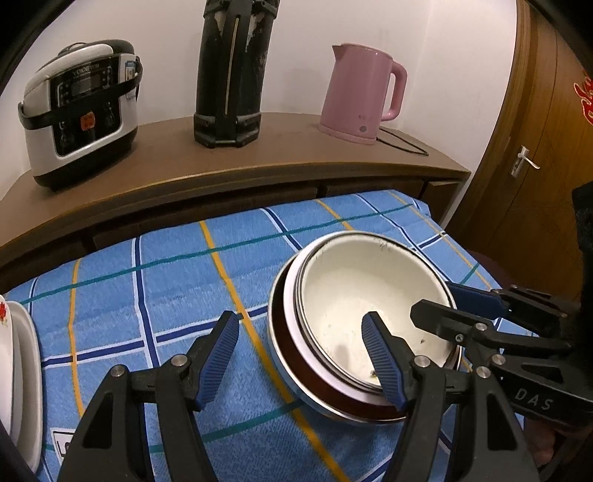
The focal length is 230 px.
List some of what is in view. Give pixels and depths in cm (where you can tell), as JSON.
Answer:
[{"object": "blue checked tablecloth", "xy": [167, 297], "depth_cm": 16.4}, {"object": "stacked bowls", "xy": [356, 326]}]

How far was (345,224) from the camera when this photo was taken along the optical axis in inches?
10.92

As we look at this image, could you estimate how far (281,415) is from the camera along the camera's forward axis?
12.1 cm

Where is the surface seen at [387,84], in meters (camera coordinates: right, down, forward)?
(0.197, -0.383, 0.377)

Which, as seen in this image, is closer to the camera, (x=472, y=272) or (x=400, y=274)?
(x=400, y=274)

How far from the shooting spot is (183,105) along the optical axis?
1.443 ft

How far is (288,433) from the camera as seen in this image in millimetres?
113

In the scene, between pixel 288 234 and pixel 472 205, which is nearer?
pixel 288 234

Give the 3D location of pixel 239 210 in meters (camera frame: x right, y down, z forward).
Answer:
(-0.077, -0.058, 0.283)

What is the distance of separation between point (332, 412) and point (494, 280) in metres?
0.35

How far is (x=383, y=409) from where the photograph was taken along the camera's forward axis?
8.1 cm

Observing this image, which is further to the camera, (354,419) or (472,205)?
(472,205)

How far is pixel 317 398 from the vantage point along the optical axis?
8.4 centimetres

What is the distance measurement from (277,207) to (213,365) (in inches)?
9.02

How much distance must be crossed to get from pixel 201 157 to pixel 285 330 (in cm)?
26.3

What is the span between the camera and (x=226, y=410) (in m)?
0.12

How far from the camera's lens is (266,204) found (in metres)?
0.30

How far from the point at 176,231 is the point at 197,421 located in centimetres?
18.7
